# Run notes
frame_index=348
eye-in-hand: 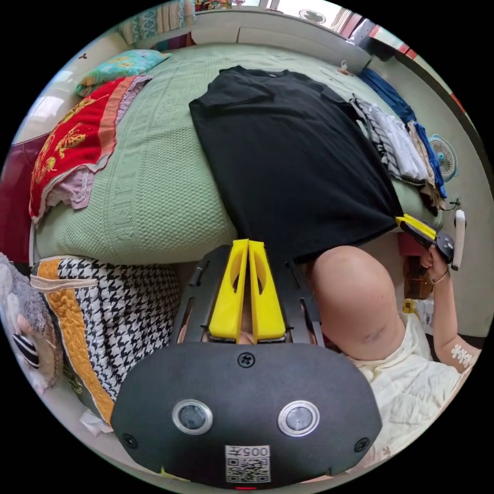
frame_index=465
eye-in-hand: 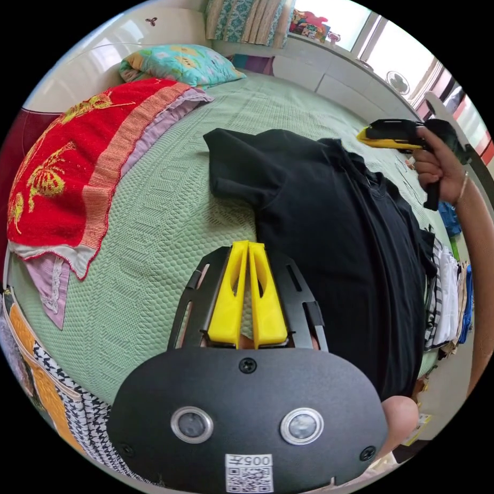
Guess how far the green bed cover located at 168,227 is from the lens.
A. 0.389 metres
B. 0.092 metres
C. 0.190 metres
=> C
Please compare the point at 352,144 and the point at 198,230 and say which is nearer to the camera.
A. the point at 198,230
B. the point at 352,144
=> A
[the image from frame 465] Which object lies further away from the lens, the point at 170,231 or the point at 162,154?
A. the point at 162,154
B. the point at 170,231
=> A
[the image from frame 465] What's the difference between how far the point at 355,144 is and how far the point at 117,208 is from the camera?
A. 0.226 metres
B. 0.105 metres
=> A
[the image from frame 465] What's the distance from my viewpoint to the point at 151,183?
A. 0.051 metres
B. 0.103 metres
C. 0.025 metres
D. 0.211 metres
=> D
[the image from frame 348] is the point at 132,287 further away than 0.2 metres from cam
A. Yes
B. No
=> A
